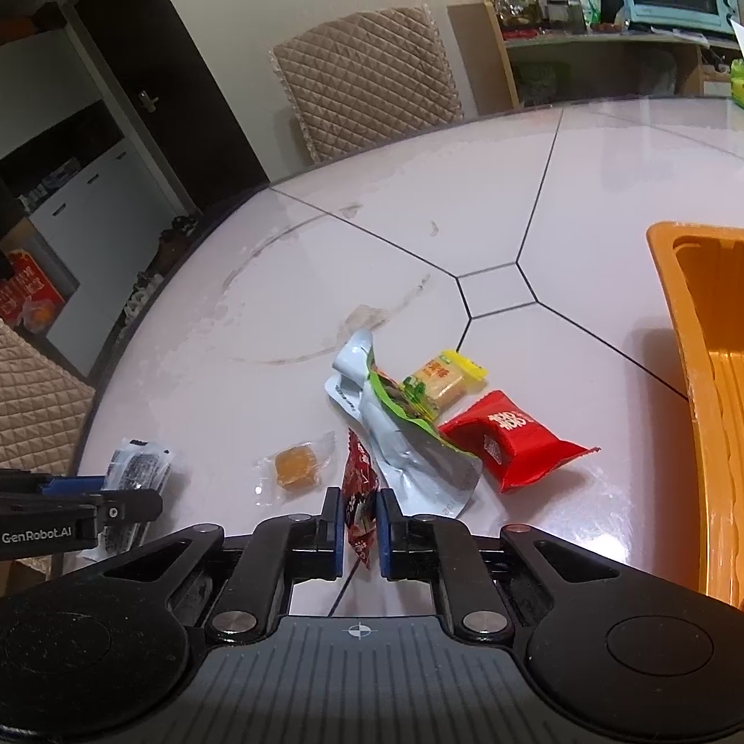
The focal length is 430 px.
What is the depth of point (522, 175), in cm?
35.1
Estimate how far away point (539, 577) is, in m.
0.067
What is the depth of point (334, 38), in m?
0.802
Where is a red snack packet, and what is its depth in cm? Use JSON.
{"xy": [510, 443], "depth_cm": 16.2}
